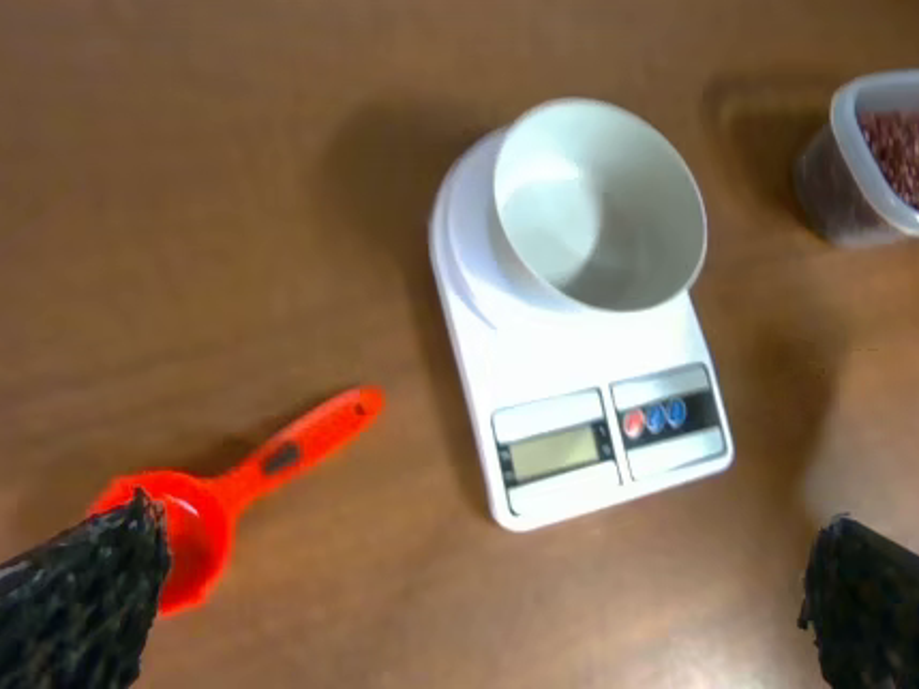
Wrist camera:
Relative to the hand, does the scoop at [204, 503] fall on the left or right?
left
So how far away from us is the scoop at [204, 503] in this picture?
302 mm
Still short of the scale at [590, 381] after the jaws advance 500 mm straight ahead? Answer yes or no.
no
